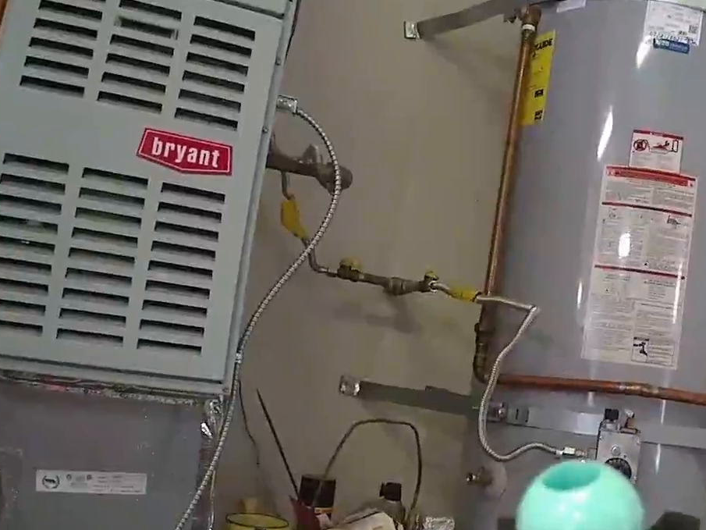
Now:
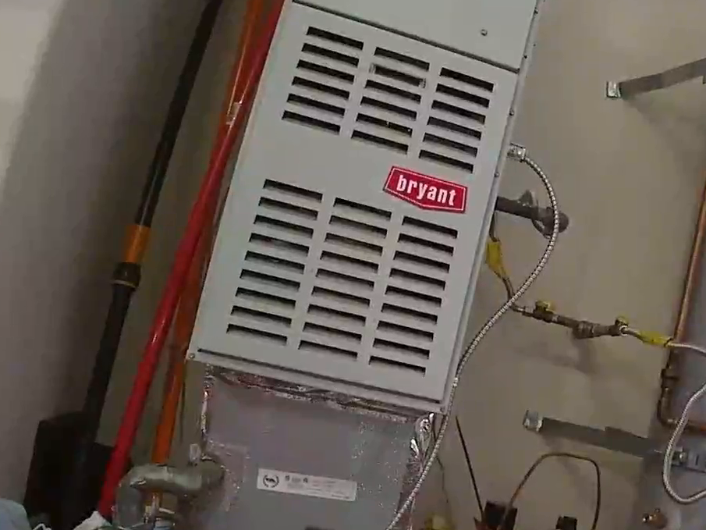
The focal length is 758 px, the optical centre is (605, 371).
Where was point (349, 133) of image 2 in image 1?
[95, 94]
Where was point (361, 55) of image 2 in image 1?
[105, 7]
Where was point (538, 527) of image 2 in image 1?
[360, 497]
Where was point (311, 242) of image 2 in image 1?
[61, 219]
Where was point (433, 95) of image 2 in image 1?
[188, 47]
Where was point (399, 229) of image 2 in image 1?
[158, 198]
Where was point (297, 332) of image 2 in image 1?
[53, 319]
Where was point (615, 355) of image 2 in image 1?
[431, 311]
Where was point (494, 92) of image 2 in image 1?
[257, 40]
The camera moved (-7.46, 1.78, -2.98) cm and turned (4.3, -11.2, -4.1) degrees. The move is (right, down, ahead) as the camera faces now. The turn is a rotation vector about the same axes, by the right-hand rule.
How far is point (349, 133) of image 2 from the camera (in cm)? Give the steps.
In image 1: (95, 94)
Lens distortion: too large to triangulate
Depth: about 102.3 cm
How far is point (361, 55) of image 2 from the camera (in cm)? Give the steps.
In image 1: (105, 7)
Lens distortion: too large to triangulate
Depth: about 102.5 cm
